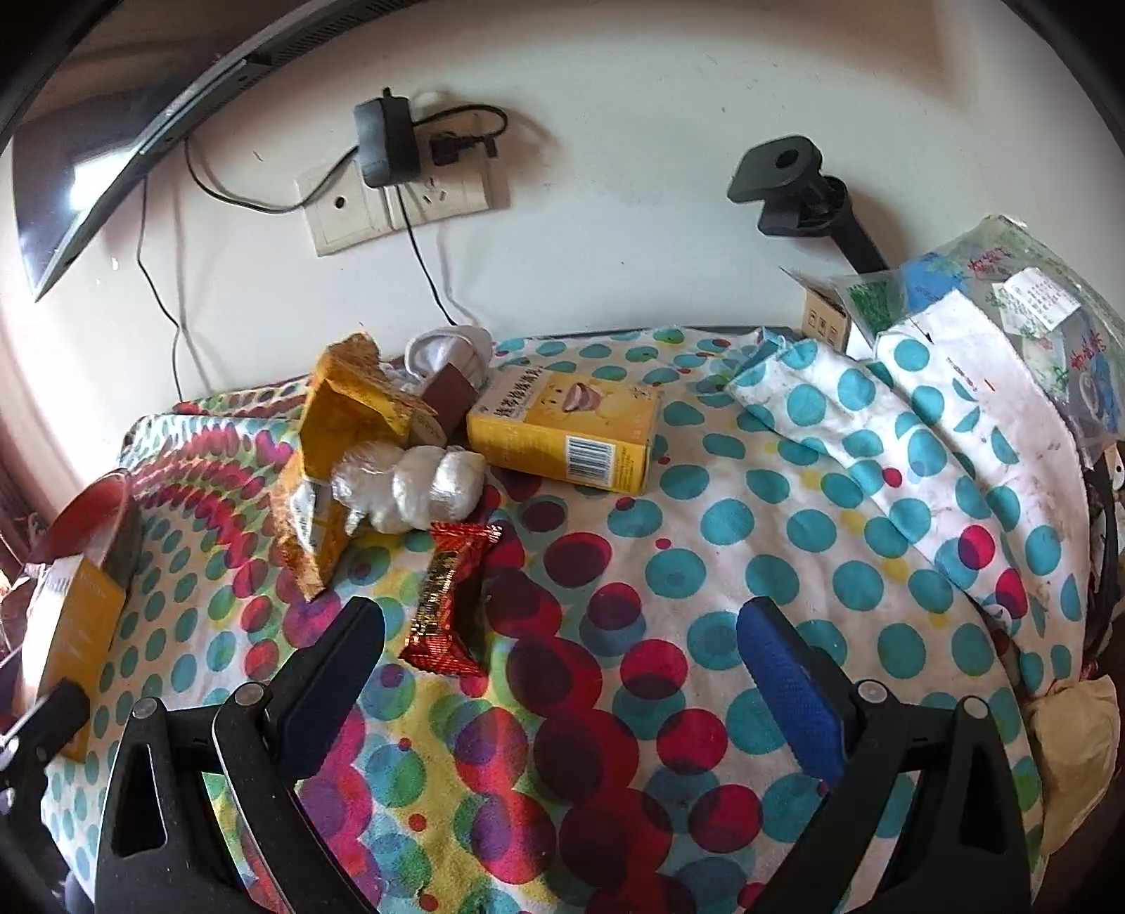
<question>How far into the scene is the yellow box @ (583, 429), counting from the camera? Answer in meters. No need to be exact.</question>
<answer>0.19</answer>
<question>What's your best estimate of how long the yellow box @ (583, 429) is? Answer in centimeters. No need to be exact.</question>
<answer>9</answer>
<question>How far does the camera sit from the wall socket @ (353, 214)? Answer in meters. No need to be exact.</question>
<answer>0.29</answer>
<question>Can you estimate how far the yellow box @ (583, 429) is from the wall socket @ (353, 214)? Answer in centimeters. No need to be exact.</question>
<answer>29</answer>
